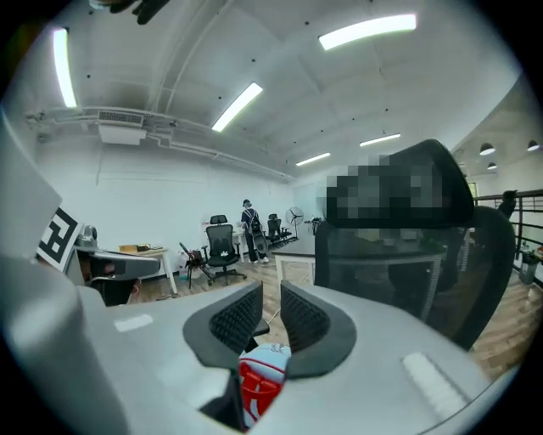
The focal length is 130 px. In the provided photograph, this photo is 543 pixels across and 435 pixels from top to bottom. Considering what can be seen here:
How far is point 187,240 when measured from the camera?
274.9 cm

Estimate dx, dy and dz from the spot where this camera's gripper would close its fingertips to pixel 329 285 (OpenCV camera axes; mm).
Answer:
(189, 156, 249)

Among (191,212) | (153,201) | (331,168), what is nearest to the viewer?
(153,201)

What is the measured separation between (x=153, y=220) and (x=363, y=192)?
340.6 centimetres

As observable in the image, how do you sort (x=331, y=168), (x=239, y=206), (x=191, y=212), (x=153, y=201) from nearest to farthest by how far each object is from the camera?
(x=153, y=201)
(x=191, y=212)
(x=239, y=206)
(x=331, y=168)

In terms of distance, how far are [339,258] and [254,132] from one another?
4321 mm

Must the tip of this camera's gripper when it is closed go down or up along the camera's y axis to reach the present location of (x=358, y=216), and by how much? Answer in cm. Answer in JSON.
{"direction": "up", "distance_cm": 5.8}

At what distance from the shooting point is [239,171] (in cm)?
402.1

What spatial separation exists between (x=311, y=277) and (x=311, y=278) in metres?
0.015

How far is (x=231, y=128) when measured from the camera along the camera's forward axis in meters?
3.147

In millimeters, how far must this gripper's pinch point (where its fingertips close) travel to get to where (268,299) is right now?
1776

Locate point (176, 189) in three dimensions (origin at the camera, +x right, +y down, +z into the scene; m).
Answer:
(-2.261, -0.697, 2.624)

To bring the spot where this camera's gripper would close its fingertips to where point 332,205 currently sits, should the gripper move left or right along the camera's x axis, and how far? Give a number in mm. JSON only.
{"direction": "right", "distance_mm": 181}

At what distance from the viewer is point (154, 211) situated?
224.5 centimetres

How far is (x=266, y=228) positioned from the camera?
15.407ft

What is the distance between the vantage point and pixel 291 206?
5.986 metres

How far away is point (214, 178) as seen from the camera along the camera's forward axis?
336.0cm

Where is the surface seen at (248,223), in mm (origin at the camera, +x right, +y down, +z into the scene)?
(-558, 116, 3031)

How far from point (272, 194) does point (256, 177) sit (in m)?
0.973

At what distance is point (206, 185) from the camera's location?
3.189 meters

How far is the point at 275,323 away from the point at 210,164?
151.14 inches

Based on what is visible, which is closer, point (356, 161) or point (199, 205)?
point (199, 205)

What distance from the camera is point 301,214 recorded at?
5566 mm

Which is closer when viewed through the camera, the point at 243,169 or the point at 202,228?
the point at 202,228

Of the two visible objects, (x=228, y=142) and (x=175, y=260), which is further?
(x=228, y=142)

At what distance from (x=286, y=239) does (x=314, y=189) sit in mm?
2425

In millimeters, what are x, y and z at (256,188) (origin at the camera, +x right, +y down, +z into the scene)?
(-536, -1082, 4533)
